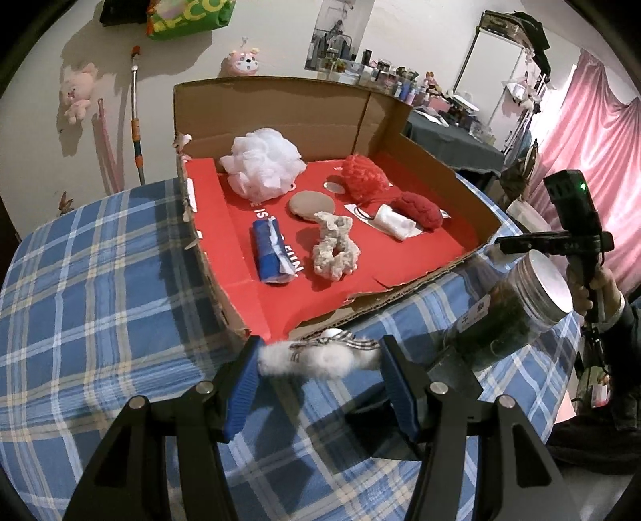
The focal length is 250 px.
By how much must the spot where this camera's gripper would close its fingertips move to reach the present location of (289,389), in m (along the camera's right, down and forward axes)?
(-0.022, 0.044, 0.030)

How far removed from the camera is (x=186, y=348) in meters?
0.16

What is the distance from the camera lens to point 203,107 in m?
0.21

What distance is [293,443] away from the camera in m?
0.14

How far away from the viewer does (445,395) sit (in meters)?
0.07

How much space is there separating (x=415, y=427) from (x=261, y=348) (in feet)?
0.24

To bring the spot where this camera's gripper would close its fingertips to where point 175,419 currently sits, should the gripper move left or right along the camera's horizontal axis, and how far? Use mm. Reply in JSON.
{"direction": "left", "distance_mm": 48}

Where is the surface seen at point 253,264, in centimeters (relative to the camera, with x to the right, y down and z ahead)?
(-6.0, -1.2, 21.3)

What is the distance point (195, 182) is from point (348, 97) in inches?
9.94

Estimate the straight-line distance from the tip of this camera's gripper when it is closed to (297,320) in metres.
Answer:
0.07

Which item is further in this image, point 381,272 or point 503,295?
point 381,272

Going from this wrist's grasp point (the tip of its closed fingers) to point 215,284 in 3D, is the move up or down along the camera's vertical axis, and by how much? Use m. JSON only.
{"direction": "up", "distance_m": 0.031}

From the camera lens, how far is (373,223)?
295 millimetres

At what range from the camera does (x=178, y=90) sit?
6.86 inches

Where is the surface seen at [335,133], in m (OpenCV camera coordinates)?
(0.022, -0.229, 0.339)

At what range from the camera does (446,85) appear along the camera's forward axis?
1.28 m

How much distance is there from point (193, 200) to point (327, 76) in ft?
4.08

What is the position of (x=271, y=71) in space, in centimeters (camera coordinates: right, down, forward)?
(-24.0, -98.6, 84.5)

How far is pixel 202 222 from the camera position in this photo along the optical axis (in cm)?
20.0

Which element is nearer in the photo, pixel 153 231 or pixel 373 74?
pixel 153 231

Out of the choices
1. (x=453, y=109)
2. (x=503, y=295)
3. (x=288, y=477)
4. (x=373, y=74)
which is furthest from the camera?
(x=453, y=109)

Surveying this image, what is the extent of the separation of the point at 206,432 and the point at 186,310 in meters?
0.15

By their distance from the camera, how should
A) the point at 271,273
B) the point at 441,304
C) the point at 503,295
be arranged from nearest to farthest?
1. the point at 503,295
2. the point at 271,273
3. the point at 441,304

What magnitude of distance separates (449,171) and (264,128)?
275mm

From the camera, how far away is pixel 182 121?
207 millimetres

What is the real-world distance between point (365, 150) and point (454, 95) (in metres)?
1.68

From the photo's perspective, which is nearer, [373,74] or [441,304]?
[441,304]
